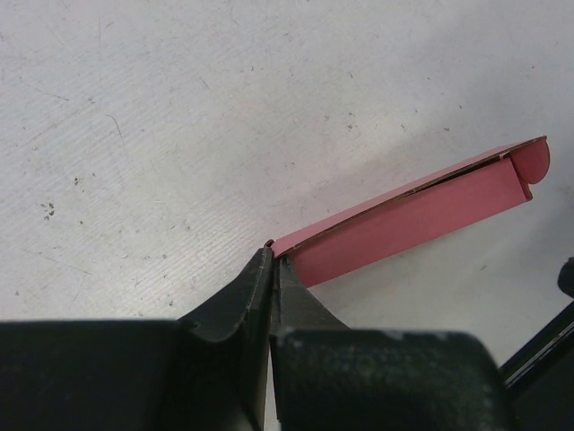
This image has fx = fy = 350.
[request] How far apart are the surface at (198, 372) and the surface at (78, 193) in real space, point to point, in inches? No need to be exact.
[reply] 9 in
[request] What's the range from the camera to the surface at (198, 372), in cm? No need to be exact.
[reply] 4 cm
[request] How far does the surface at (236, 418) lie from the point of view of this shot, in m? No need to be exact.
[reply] 0.07 m
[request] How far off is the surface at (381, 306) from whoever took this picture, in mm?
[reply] 234 mm
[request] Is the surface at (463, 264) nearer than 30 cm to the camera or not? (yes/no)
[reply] yes
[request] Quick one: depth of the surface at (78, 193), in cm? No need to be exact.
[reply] 23 cm
